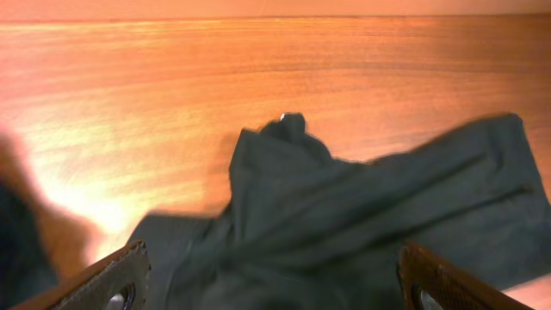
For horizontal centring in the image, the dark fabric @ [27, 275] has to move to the right.
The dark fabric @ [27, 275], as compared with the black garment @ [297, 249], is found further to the left in the image.
